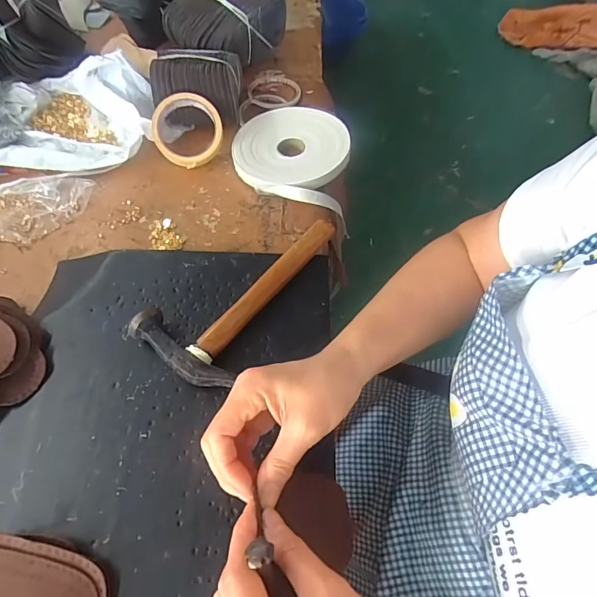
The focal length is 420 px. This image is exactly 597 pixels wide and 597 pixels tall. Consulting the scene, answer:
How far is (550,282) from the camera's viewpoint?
28.0cm

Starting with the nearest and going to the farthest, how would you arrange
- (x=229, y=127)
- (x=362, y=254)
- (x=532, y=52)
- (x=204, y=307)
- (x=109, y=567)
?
(x=109, y=567), (x=204, y=307), (x=229, y=127), (x=362, y=254), (x=532, y=52)

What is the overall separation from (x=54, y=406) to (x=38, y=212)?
0.27 m

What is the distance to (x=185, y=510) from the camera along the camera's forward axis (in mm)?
340

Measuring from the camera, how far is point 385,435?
484 millimetres

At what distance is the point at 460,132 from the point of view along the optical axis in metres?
1.74

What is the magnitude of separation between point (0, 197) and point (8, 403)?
0.30 metres

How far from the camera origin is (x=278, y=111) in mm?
628

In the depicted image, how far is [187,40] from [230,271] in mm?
471

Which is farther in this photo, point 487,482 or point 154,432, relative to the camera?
point 154,432

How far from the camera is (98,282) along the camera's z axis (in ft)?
1.49

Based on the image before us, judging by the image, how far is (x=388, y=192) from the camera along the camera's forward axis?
5.005ft

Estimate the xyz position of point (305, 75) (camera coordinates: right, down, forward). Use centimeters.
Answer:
(1.3, -38.2, 71.0)

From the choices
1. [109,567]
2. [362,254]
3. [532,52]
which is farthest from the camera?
[532,52]

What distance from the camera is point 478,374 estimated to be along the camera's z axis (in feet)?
0.96

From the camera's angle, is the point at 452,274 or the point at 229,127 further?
the point at 229,127

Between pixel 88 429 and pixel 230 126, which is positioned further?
pixel 230 126

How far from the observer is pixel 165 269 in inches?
18.30

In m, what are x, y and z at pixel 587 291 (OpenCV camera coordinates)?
(0.175, -0.004, 0.251)

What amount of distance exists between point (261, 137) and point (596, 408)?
51.0cm

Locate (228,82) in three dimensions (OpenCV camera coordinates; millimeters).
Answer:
(-97, -299, 574)

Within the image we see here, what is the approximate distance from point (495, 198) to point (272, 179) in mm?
1352

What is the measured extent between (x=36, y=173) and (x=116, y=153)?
0.11 m
